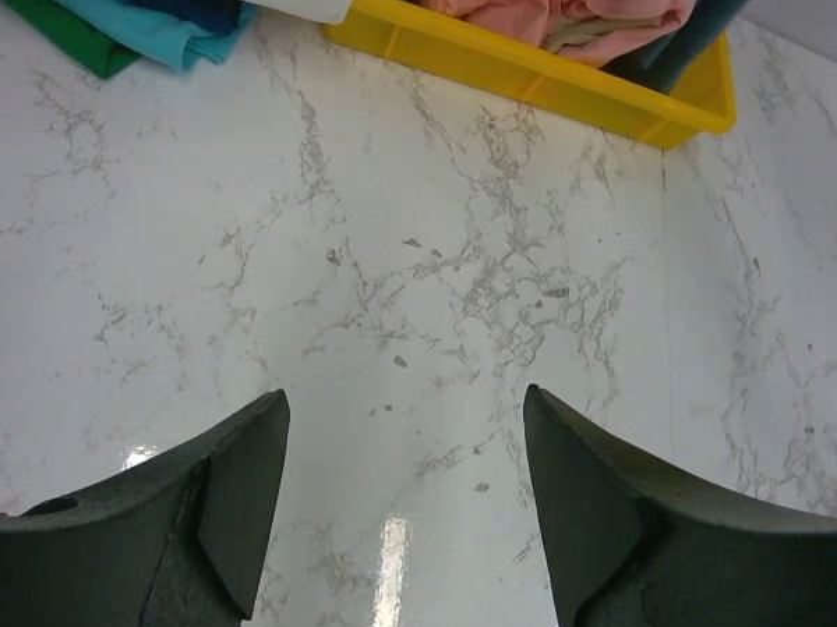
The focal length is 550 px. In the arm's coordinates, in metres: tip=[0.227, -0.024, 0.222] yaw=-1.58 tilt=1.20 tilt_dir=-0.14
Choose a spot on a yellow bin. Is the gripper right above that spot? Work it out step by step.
Yellow bin: at (394, 29)
Where the gripper would land: (297, 459)
Gap right in the picture ≈ 0.047 m
Gap up in the picture ≈ 0.310 m
Picture right, in the arm's axes = (cos(yaw), sin(yaw)) = (cos(-1.58), sin(-1.58)) = (-0.009, -1.000)
Picture up, in the arm's axes = (-sin(yaw), cos(yaw)) = (1.000, -0.009)
Move = gap right × picture right + gap up × picture up = 0.047 × (-0.009, -1.000) + 0.310 × (1.000, -0.009) = (0.310, -0.050) m
New position = tip + move = (0.227, -0.024) + (0.310, -0.050) = (0.537, -0.074) m
Distance to move = √(0.310² + (-0.050)²) = 0.314 m
Lined up (within 0.02 m)? 0.314 ≥ 0.02, so no
